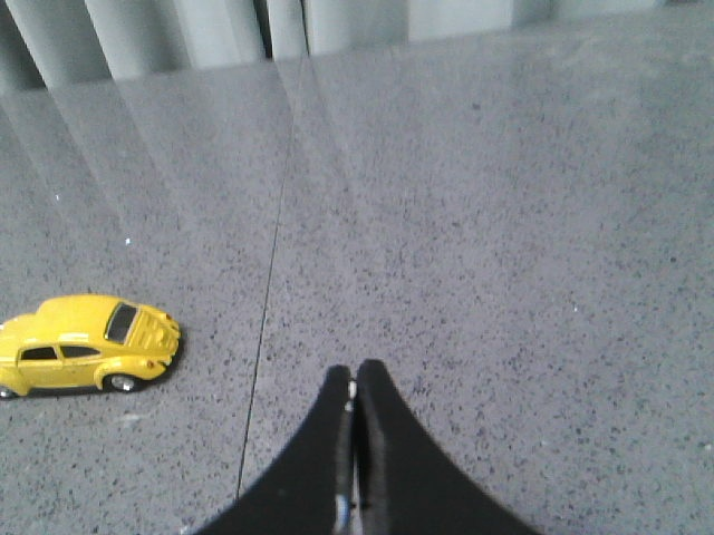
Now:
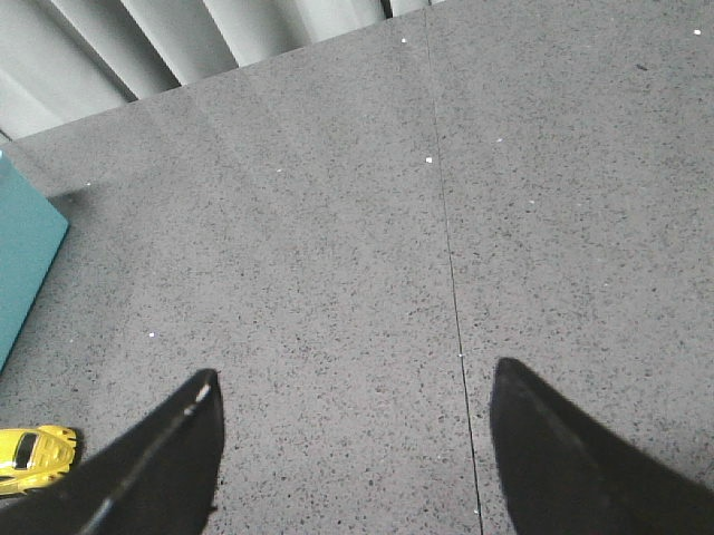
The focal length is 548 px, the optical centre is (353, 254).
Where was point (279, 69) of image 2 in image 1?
[150, 79]
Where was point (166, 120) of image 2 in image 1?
[16, 105]
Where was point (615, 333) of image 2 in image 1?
[415, 291]
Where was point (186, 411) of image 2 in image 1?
on the gripper
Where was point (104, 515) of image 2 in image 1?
on the gripper
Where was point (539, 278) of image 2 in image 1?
[354, 246]
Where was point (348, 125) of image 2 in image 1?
[204, 123]
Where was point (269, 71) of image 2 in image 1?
[139, 79]
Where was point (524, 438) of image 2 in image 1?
on the gripper
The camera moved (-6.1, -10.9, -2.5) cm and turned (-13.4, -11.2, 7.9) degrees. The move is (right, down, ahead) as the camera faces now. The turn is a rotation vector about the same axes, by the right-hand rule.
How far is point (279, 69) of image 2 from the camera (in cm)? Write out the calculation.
In image 1: (150, 79)
Lens distortion: small
Corrected for the turn = (150, 79) rotated by (13.4, 11.2, -7.9) degrees = (219, -36)
Shift in y = -36 - 69 = -105 px
Pixels from centre = -36 - 254 = -290 px
Depth = (focal length · move down - pixels from centre · move ahead) / shift = (548 · (-10.9) - (-290) · (-2.5)) / (-105) = (-5973.2 - 725) / (-105) = -6698.2 / (-105) = 63.8 cm
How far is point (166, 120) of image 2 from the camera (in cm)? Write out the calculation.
In image 1: (16, 105)
Lens distortion: small
Corrected for the turn = (16, 105) rotated by (13.4, 11.2, -7.9) degrees = (104, 21)
Shift in y = 21 - 120 = -99 px
Pixels from centre = 21 - 254 = -233 px
Depth = (focal length · move down - pixels from centre · move ahead) / shift = (548 · (-10.9) - (-233) · (-2.5)) / (-99) = (-5973.2 - 582.5) / (-99) = -6555.7 / (-99) = 66.2 cm
